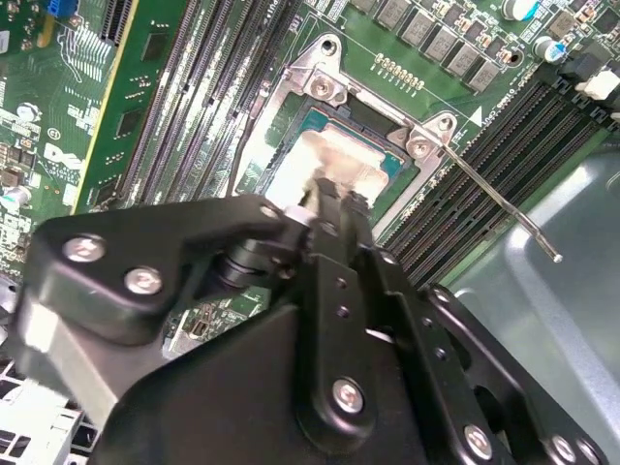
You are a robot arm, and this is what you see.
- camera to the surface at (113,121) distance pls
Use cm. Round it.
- Approximately 13 centimeters.
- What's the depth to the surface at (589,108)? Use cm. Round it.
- About 14 centimeters from the camera.
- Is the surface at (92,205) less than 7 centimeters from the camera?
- no
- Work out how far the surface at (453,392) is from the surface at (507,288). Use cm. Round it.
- approx 12 centimeters
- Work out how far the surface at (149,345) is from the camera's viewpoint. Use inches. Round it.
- Somewhere near 3 inches.
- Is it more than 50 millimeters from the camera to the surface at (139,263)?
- yes
